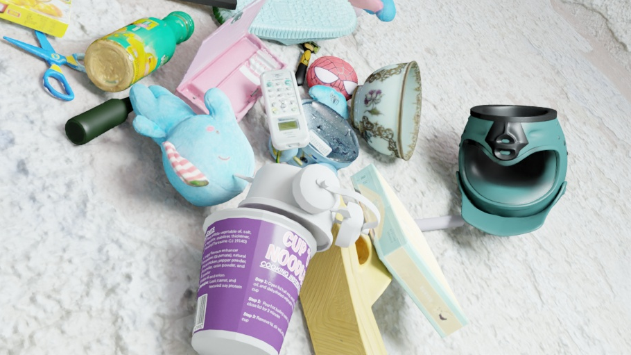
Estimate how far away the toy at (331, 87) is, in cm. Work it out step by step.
Edge pixels: (340, 58), (340, 115)
Physical size ≈ 9.4 cm
Size in pixels = 115 − 58 = 57 px
Focal length ≈ 640 px
Depth = focal length × physical size / size in pixels = 640 × 9.4 / 57 = 105.5 cm
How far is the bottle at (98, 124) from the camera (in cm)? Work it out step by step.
Edge pixels: (66, 136), (131, 103)
Physical size ≈ 8.5 cm
Size in pixels = √((131 − 66)² + (136 − 103)²) = 73 px
Depth = focal length × physical size / size in pixels = 640 × 8.5 / 73 = 74.5 cm
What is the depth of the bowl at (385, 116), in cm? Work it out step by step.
Edge pixels: (402, 62), (403, 159)
Physical size ≈ 15.7 cm
Size in pixels = √((403 − 402)² + (159 − 62)²) = 97 px
Depth = focal length × physical size / size in pixels = 640 × 15.7 / 97 = 103.6 cm
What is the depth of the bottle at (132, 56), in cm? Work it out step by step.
Edge pixels: (87, 76), (193, 22)
Physical size ≈ 15.7 cm
Size in pixels = √((193 − 87)² + (76 − 22)²) = 119 px
Depth = focal length × physical size / size in pixels = 640 × 15.7 / 119 = 84.4 cm
